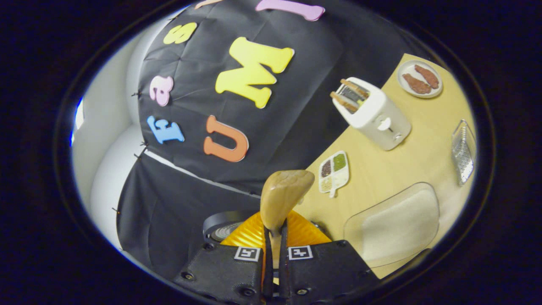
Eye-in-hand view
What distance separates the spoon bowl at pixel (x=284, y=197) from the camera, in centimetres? Approximately 8.8 cm
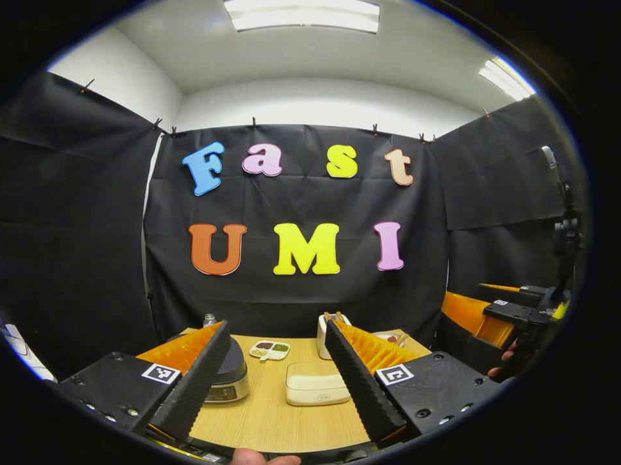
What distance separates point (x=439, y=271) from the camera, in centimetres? Approximately 93.6 cm
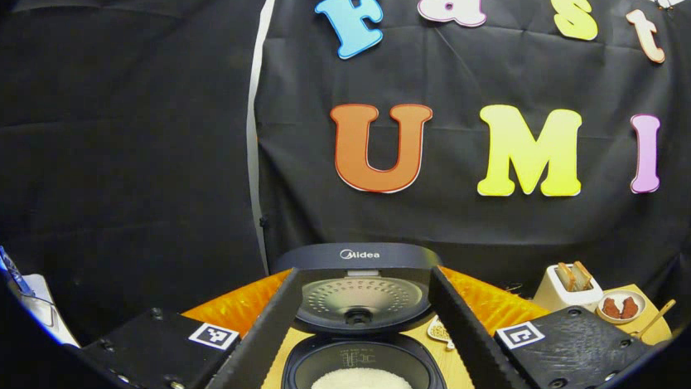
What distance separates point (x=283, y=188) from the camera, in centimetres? Approximately 90.0 cm
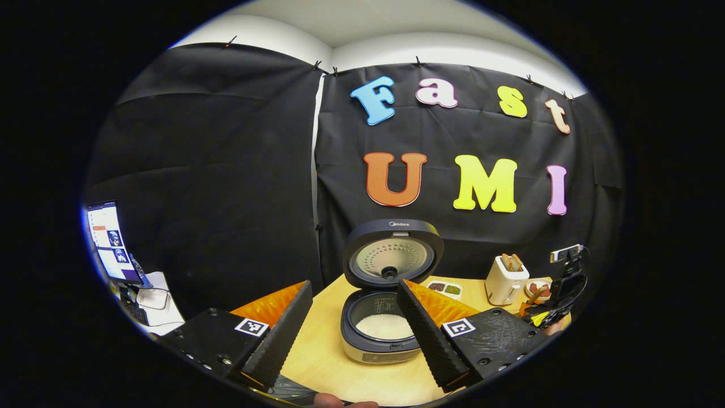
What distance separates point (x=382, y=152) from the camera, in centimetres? Approximately 87.4 cm
